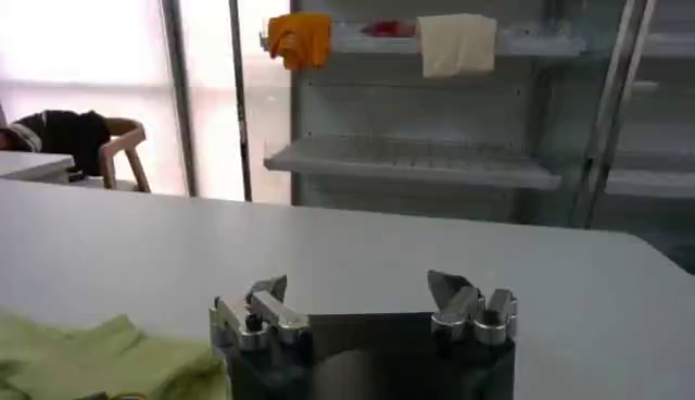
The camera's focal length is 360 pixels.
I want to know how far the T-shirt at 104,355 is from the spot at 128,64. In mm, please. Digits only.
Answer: 2002
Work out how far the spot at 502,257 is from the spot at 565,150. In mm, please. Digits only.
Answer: 1026
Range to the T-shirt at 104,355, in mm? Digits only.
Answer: 288
